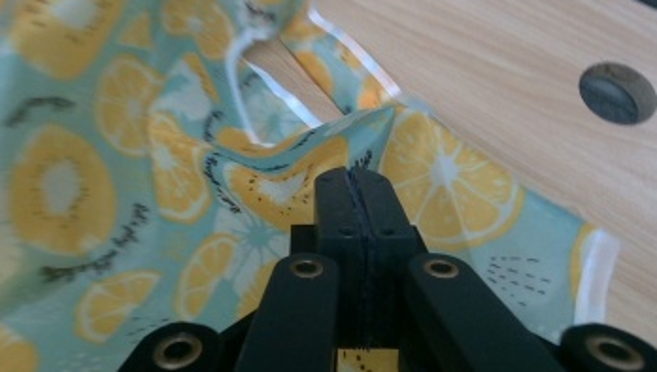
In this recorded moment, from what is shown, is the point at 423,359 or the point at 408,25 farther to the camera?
the point at 408,25

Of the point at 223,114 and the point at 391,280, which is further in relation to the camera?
the point at 223,114

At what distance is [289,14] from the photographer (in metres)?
0.28

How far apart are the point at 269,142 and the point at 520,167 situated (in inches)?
6.08

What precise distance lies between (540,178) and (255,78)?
18.9 centimetres

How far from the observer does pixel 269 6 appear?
26.9 centimetres

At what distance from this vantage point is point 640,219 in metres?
0.24

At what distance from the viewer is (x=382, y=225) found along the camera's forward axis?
0.09m

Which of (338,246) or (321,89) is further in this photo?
(321,89)

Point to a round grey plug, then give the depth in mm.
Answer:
[616, 93], 278 mm

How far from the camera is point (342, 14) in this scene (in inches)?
11.65

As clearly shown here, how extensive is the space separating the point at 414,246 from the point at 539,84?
9.59 inches

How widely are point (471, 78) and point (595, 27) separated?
0.10 meters

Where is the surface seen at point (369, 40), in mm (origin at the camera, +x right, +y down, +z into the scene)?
(28, -103, 288)

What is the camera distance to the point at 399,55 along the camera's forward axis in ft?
0.93

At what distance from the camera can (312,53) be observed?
277 millimetres

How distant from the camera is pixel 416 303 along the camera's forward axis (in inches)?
2.69

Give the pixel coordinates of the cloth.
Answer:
(55, 184)

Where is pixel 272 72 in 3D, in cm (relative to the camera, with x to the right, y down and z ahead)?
(-3.8, -7.7, 27.6)
